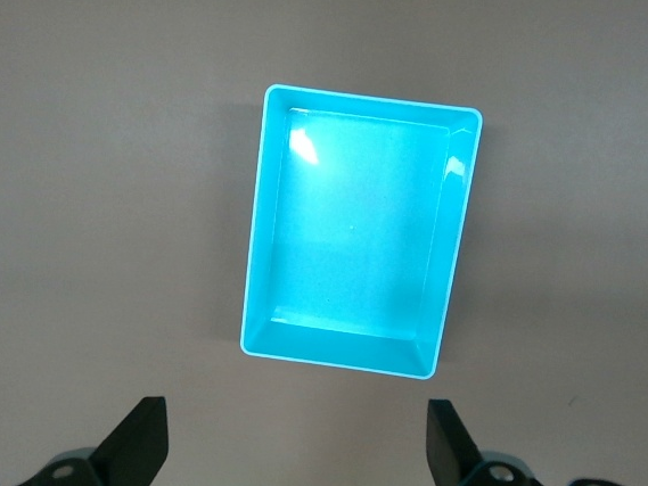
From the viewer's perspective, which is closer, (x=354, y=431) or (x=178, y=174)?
(x=178, y=174)

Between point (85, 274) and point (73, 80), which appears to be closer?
point (73, 80)

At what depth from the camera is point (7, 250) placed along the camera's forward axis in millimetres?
637

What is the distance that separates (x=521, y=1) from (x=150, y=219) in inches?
22.16

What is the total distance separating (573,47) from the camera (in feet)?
1.850

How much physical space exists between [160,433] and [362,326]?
1.656 feet

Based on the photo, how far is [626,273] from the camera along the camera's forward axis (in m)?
0.605

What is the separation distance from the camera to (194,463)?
67.9 cm

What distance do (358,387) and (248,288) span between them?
0.243 metres

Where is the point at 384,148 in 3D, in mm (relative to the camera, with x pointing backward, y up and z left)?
(-593, 126, -80)

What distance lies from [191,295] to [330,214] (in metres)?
0.232

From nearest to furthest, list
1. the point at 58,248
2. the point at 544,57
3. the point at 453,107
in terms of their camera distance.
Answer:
the point at 453,107 < the point at 544,57 < the point at 58,248

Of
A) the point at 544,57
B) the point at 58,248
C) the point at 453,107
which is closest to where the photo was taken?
the point at 453,107

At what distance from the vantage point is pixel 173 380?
0.658 meters

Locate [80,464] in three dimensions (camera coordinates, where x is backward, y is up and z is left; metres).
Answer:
(-0.107, -0.055, 0.060)

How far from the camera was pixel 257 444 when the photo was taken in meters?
0.669

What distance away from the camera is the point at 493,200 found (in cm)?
59.8

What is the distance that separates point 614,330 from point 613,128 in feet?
0.920

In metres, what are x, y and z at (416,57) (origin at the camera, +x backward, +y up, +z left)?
(-0.574, 0.239, -0.119)

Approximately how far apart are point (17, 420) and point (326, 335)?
1.678ft

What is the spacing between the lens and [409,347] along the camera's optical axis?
1.994 ft

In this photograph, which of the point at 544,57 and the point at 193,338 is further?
the point at 193,338

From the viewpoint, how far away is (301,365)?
64.6 cm
